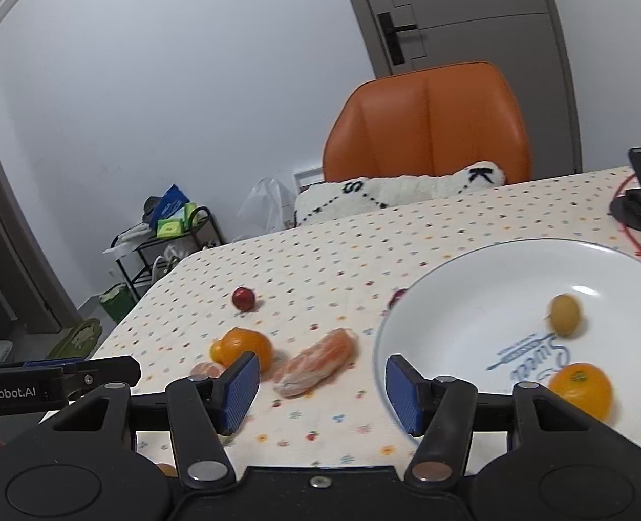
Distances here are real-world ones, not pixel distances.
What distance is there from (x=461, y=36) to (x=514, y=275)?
4.953 ft

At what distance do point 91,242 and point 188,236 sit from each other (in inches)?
39.06

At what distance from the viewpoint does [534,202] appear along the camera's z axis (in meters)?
0.41

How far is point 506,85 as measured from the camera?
609 millimetres

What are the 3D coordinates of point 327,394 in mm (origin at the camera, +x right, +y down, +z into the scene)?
(5, 96, 262)

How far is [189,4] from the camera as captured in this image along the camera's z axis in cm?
145.9

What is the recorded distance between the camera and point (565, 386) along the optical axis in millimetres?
157

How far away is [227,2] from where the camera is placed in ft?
4.72

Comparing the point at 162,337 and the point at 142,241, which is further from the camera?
the point at 142,241

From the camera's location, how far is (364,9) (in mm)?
1361

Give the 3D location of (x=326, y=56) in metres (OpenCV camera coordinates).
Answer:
(0.025, -0.898, 1.511)

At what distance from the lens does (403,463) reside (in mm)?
193

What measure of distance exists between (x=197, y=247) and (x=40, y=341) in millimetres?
1890

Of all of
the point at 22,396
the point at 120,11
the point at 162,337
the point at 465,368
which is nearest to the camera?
the point at 22,396

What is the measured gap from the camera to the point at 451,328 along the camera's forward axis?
0.861 feet

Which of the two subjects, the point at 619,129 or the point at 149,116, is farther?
the point at 149,116

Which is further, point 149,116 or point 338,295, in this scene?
point 149,116

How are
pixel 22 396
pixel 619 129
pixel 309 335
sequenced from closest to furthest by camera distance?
pixel 22 396
pixel 309 335
pixel 619 129

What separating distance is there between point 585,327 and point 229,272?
0.42 metres

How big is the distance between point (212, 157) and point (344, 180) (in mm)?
1211

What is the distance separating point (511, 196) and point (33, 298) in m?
3.14

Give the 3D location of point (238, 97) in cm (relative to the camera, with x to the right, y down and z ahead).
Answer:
(-38.7, -77.4, 167.3)

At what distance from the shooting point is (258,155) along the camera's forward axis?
180.5cm
